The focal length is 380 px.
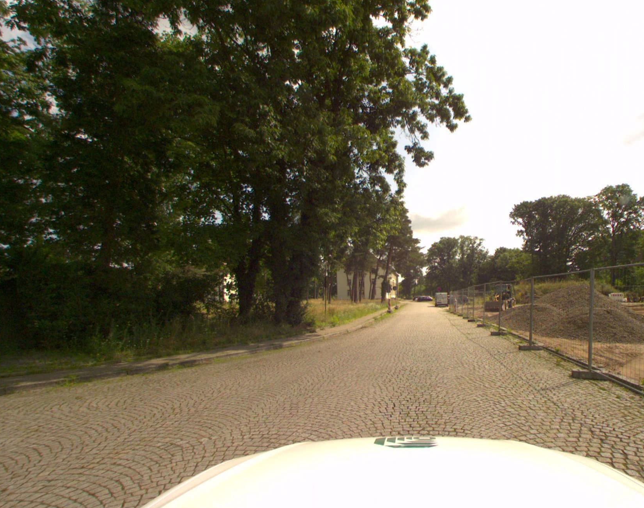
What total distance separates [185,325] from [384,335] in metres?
7.26

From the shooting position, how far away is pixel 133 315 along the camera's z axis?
1417 cm

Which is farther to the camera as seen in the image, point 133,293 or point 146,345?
point 133,293

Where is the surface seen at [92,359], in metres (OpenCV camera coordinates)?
(-5.71, 2.76, 10.88)

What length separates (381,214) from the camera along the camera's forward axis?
1656 centimetres

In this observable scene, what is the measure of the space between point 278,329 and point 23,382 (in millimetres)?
8550

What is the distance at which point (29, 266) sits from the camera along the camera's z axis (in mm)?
13344

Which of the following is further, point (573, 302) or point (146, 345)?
point (573, 302)

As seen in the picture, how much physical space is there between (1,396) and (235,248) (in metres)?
8.02

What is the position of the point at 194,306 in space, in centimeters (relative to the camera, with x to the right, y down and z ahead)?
(-442, 193, 1483)

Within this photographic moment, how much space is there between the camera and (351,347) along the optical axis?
11.3 meters

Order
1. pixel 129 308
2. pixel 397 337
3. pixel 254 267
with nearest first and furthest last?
pixel 397 337
pixel 129 308
pixel 254 267

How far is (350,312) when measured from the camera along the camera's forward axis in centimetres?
2660

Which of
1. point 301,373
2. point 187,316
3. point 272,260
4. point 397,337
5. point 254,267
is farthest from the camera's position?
point 254,267

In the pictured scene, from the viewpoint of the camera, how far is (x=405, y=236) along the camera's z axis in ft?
216

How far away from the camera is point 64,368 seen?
10191mm

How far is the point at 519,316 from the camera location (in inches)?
695

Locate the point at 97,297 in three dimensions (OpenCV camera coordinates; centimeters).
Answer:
(-756, 158, 1498)

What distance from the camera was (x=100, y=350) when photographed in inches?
463

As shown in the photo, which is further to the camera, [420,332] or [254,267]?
[254,267]

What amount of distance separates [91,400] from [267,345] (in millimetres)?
6510

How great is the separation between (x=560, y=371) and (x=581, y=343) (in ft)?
23.1

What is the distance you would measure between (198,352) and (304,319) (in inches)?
260
